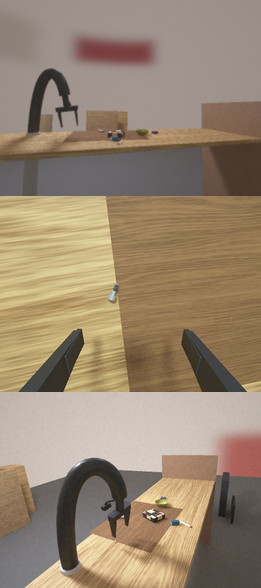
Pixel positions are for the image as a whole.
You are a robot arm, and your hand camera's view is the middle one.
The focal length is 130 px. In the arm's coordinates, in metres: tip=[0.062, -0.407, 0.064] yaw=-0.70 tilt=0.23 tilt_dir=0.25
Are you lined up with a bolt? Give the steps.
Bolt: at (113, 293)
Where the gripper would land: (126, 313)
Gap right in the picture ≈ -0.018 m
Gap up in the picture ≈ 0.032 m
Picture right, in the arm's axes = (cos(yaw), sin(yaw)) = (cos(-0.70), sin(-0.70)) = (0.765, -0.644)
Picture up, in the arm's axes = (-sin(yaw), cos(yaw)) = (0.644, 0.765)
Move = gap right × picture right + gap up × picture up = -0.018 × (0.765, -0.644) + 0.032 × (0.644, 0.765) = (0.007, 0.036) m
Goal = tip + move = (0.062, -0.407) + (0.007, 0.036) = (0.069, -0.371) m
Length of the move = √(0.007² + 0.036²) = 0.037 m
Lined up (within 0.02 m)? 0.037 ≥ 0.02, so no
